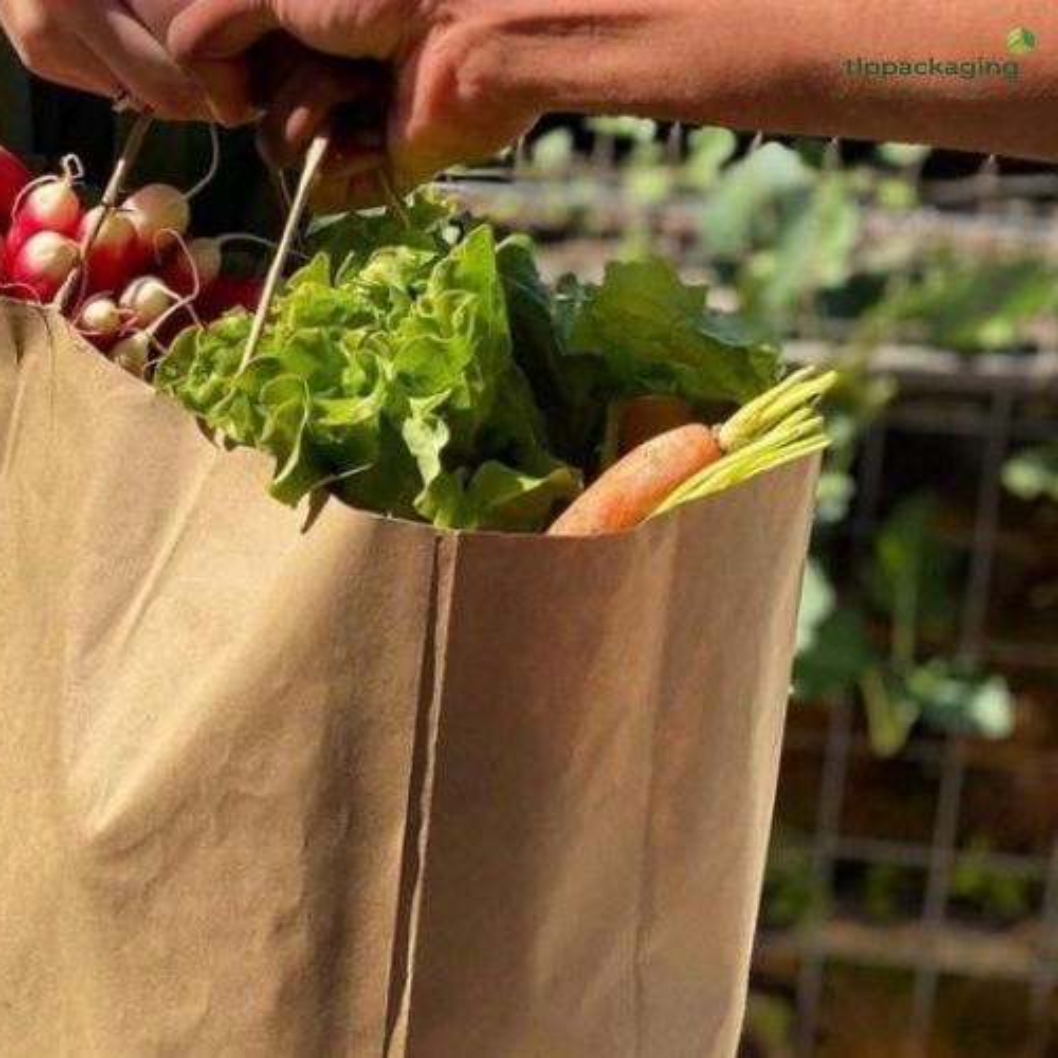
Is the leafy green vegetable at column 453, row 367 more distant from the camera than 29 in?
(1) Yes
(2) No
(1) Yes
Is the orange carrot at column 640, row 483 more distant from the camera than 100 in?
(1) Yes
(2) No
(2) No
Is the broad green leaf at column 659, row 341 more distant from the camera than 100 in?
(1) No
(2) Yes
(1) No
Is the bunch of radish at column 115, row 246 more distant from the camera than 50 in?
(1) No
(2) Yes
(2) Yes
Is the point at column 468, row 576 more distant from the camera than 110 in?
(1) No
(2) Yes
(1) No
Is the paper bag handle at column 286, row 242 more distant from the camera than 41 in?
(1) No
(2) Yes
(2) Yes
